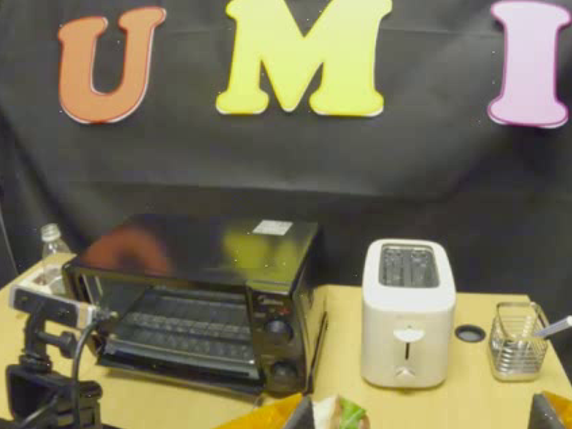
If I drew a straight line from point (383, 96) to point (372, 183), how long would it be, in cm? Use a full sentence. The vector from point (383, 96) to point (372, 183) has a length of 20 centimeters.
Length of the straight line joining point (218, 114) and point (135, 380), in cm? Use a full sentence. The direct distance between point (218, 114) and point (135, 380) works out to 61 centimeters.
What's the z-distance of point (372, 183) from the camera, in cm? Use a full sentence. The depth at point (372, 183) is 84 centimeters.
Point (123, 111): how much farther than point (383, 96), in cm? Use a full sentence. The depth of point (123, 111) exceeds that of point (383, 96) by 14 centimeters.
